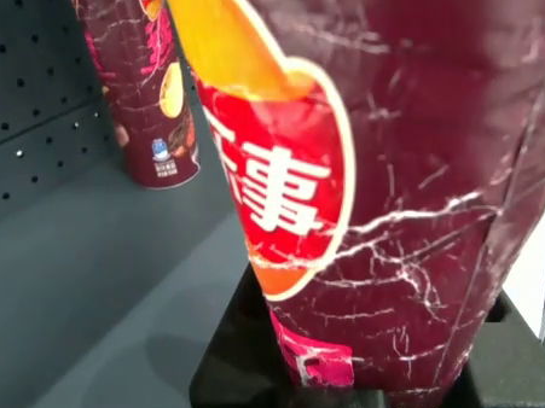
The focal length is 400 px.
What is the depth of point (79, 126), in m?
0.347
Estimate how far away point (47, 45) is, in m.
0.300
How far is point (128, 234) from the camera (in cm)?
31.1
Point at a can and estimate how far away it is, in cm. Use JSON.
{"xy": [126, 23], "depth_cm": 25.9}
